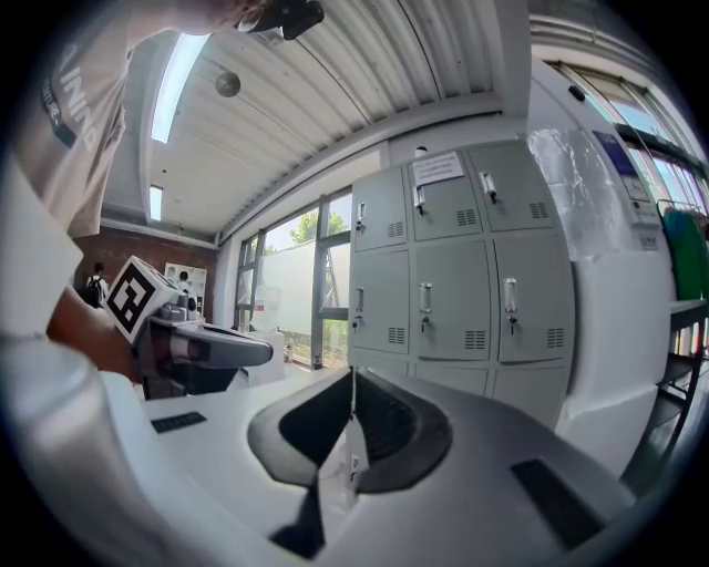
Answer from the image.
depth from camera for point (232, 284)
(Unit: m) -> approximately 3.099 m
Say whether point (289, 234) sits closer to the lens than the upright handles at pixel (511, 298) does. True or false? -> false
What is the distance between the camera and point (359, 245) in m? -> approximately 0.795 m
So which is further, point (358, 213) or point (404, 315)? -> point (358, 213)
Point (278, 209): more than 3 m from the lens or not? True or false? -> false
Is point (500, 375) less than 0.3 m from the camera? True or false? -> false
